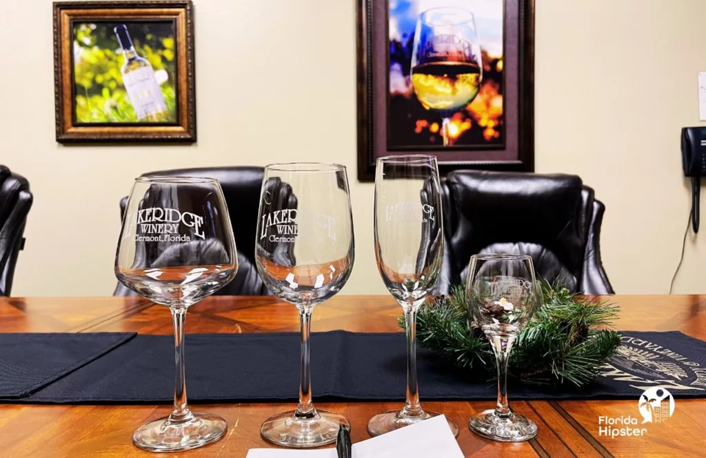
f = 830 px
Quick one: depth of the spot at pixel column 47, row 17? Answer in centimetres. 262cm
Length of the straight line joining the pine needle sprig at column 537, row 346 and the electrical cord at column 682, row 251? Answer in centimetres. 200cm
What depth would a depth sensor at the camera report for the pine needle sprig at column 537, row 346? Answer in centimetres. 89cm
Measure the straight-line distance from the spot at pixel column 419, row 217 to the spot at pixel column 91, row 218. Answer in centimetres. 204cm
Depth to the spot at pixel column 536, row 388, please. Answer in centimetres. 90cm
